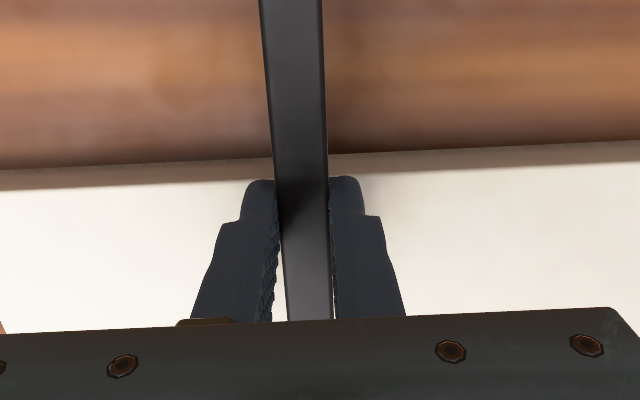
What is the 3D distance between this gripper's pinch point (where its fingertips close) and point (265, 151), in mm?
51

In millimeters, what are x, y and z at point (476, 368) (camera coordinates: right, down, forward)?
(23, 25, 66)

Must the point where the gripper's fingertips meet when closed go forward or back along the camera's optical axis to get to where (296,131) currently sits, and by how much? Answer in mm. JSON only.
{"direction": "back", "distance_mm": 23}

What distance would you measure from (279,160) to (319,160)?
0.042ft

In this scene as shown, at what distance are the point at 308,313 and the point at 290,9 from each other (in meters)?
0.106

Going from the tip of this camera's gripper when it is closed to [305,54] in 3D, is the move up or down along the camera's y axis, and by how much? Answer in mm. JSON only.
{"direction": "up", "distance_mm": 43}

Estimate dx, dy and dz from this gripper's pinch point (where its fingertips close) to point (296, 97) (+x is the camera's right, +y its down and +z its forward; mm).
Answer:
(-1, -32, -28)

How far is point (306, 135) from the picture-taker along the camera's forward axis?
0.463 feet

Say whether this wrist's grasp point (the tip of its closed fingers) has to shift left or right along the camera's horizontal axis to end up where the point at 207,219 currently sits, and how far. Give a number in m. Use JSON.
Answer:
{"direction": "left", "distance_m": 0.042}

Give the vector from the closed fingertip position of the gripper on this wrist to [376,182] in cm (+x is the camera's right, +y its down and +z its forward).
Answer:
(2.9, -0.8, 2.1)

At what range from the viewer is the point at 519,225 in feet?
0.643

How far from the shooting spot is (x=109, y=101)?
0.633 feet

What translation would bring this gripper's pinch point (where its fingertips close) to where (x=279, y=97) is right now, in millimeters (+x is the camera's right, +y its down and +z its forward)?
(-7, -32, -28)

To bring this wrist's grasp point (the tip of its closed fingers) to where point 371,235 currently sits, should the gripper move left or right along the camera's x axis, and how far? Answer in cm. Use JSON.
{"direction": "right", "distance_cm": 2.0}

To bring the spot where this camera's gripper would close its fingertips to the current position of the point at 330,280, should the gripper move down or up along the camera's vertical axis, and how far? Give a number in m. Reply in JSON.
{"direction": "down", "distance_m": 0.029}

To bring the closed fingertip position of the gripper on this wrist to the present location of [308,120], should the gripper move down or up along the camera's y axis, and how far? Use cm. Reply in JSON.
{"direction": "up", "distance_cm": 2.5}

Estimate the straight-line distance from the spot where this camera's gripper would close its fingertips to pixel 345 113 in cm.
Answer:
5.4

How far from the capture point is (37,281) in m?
0.206

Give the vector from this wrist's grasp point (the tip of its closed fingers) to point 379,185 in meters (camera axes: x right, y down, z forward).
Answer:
(0.030, -0.007, 0.022)
